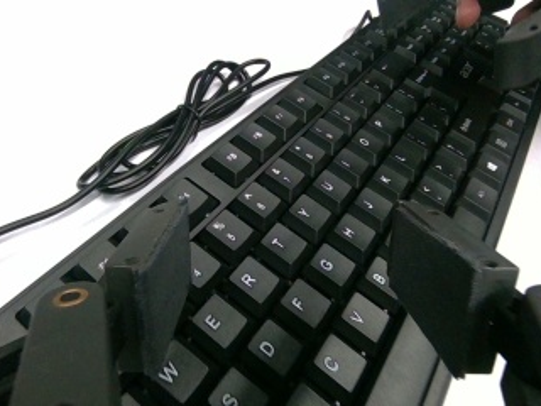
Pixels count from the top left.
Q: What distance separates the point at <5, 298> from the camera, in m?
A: Maybe 0.13 m.
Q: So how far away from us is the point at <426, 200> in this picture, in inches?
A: Somewhere near 7 in.
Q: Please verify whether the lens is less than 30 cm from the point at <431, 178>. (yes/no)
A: yes
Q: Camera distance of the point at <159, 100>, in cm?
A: Somewhere near 21 cm.
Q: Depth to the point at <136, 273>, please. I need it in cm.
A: About 7 cm.
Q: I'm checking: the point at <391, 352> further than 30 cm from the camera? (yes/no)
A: no
